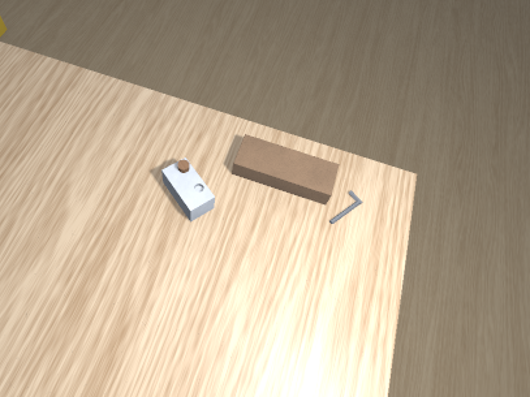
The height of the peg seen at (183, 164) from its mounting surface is 1.3 cm.
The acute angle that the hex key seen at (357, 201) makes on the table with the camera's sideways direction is 39 deg.
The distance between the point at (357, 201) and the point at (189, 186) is 34.7 cm.
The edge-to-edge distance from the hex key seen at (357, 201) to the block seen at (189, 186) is 23.3 cm.
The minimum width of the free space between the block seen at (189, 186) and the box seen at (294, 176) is 7.5 cm.
